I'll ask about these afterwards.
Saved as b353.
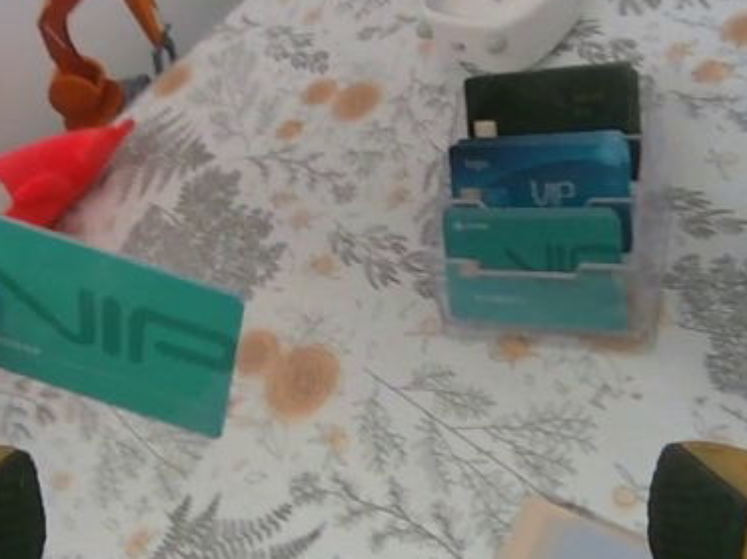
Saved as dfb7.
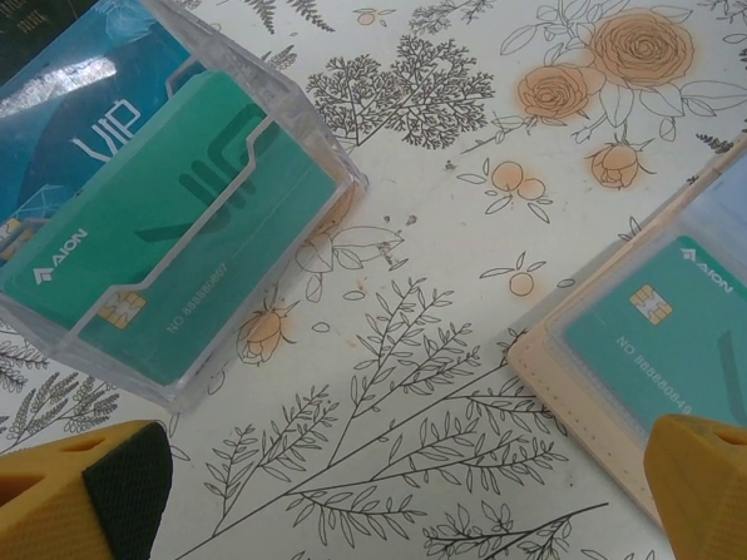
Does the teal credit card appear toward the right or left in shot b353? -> Left.
